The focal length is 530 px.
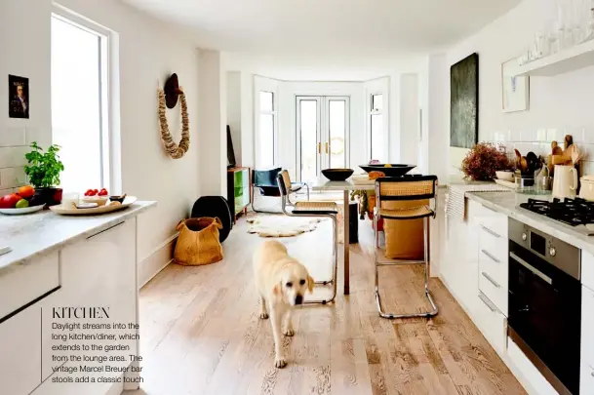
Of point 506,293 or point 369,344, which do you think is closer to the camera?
point 506,293

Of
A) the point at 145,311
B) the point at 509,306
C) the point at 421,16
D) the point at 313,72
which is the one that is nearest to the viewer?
the point at 509,306

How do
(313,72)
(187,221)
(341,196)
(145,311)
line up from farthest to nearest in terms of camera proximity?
(341,196)
(313,72)
(187,221)
(145,311)

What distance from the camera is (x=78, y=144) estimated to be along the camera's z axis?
385cm

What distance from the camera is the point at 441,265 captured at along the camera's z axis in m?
4.39

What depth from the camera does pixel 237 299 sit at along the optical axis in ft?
13.5

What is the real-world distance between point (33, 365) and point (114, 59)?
2978mm

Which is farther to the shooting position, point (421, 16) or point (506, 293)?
point (421, 16)

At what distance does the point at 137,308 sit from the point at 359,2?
2947 mm

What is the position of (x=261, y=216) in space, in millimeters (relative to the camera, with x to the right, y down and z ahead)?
(-577, 304, 8648)

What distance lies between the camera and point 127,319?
98.5 inches

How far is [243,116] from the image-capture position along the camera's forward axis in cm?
872

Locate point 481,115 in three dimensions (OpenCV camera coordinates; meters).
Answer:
(1.86, -0.83, 5.31)

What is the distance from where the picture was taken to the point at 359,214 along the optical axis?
714 cm

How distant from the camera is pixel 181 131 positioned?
5766 mm

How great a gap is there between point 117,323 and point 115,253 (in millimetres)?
319

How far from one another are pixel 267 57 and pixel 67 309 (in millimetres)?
5714

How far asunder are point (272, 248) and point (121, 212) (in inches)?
50.1

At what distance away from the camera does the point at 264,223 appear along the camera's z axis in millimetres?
7859

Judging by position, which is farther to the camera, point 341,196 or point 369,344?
point 341,196

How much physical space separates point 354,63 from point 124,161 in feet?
15.0

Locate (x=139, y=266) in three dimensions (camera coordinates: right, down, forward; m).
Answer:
(-1.35, 0.59, 4.51)

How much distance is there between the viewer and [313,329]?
348 cm
